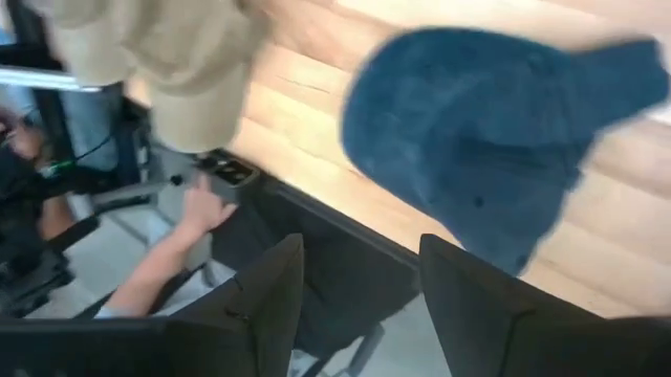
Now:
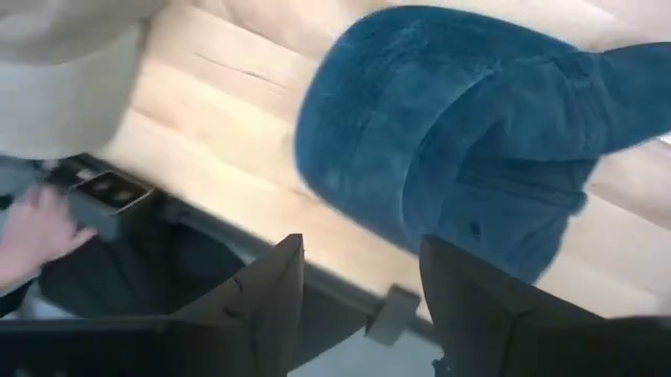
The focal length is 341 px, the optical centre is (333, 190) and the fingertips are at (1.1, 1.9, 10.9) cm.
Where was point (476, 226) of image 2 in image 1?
[480, 200]
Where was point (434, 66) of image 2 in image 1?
[433, 77]
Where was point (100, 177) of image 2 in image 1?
[228, 163]
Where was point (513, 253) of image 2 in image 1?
[515, 222]
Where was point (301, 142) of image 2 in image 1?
[345, 136]
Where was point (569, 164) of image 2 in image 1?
[560, 147]
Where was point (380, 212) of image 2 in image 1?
[404, 188]
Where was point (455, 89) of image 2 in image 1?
[448, 94]
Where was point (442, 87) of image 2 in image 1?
[439, 93]
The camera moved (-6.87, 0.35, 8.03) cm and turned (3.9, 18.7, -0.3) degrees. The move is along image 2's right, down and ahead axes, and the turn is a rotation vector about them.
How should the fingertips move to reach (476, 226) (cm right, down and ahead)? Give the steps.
Same point in image 1: (480, 200)
Lens distortion: small
Without the rotation = (480, 200) rotated by (-3.9, -18.7, 0.3) degrees = (361, 222)
Shift in x = 361 - 476 = -115 px
Pixels from centre = 361 - 333 = 28 px
Depth = (focal length * move right - pixels from centre * move ahead) / shift = (341 * (-6.87) - 28 * 8.03) / (-115) = (-2342.67 - 224.84) / (-115) = -2567.51 / (-115) = 22.3 cm
Right of the camera = (x - centre x) * depth / focal length = (476 - 333) * 22.3 / 341 = 9.4 cm
Down from the camera = (y - centre y) * depth / focal length = (226 - 190) * 22.3 / 341 = 2.4 cm
From the fingertips = (right, down, depth) - fingertips = (9.4, 2.4, 22.3) - (1.1, 1.9, 10.9) = (8.3, 0.5, 11.4) cm
Between the fingers? no
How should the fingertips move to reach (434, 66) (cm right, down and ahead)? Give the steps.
Same point in image 1: (433, 77)
Lens distortion: small
Without the rotation = (433, 77) rotated by (-3.9, -18.7, 0.3) degrees = (319, 106)
Shift in x = 319 - 434 = -115 px
Pixels from centre = 319 - 333 = -14 px
Depth = (focal length * move right - pixels from centre * move ahead) / shift = (341 * (-6.87) - (-14) * 8.03) / (-115) = (-2342.67 - (-112.42)) / (-115) = -2230.25 / (-115) = 19.4 cm
Right of the camera = (x - centre x) * depth / focal length = (434 - 333) * 19.4 / 341 = 5.7 cm
Down from the camera = (y - centre y) * depth / focal length = (66 - 190) * 19.4 / 341 = -7.1 cm
From the fingertips = (right, down, depth) - fingertips = (5.7, -7.1, 19.4) - (1.1, 1.9, 10.9) = (4.6, -9.0, 8.5) cm
Between the fingers? no
